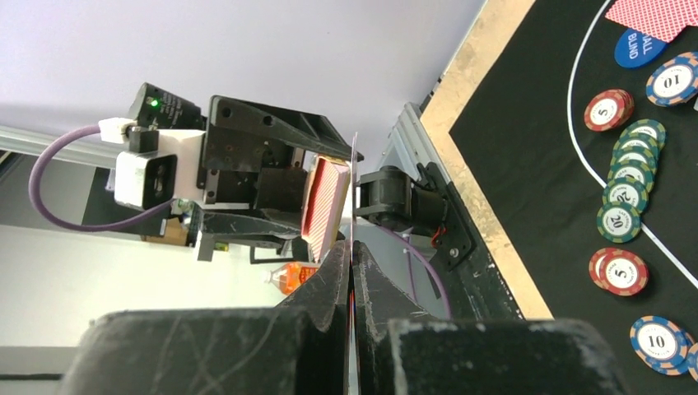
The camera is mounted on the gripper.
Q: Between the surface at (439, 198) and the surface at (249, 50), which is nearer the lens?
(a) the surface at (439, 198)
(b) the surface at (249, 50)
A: a
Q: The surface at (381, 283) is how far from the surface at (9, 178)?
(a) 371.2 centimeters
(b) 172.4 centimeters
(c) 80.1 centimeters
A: a
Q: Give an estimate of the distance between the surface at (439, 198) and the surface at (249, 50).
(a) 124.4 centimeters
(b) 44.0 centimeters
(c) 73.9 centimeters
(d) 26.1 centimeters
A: b
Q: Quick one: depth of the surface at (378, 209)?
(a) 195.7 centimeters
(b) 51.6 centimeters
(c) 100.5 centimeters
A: b
